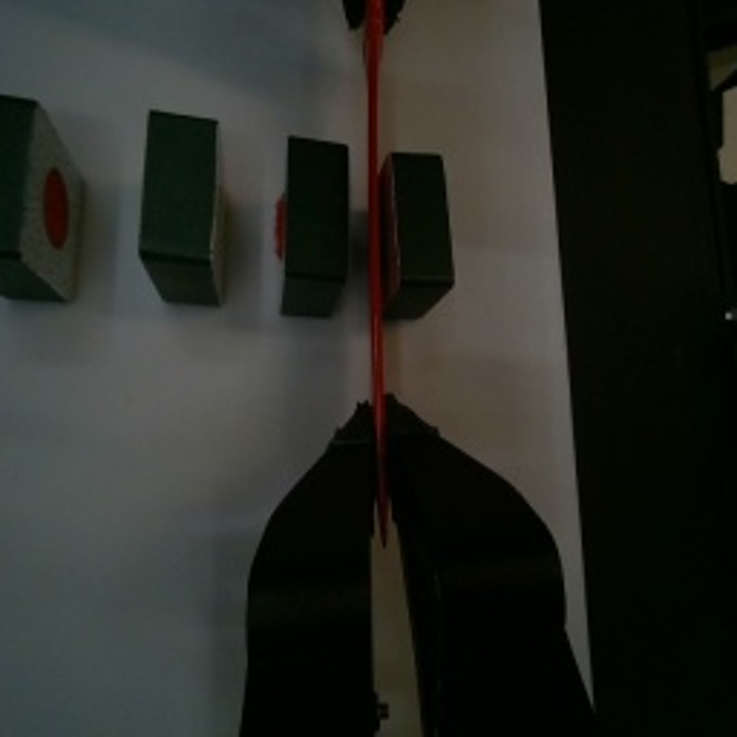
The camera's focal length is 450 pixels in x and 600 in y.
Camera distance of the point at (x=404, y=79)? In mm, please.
171 mm from the camera.
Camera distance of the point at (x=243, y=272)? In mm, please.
150 mm from the camera.
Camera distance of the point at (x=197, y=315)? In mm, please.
145 mm from the camera.
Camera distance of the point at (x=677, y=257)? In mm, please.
203 mm from the camera.
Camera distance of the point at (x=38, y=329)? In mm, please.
135 mm from the camera.
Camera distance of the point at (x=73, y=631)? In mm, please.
127 mm from the camera.
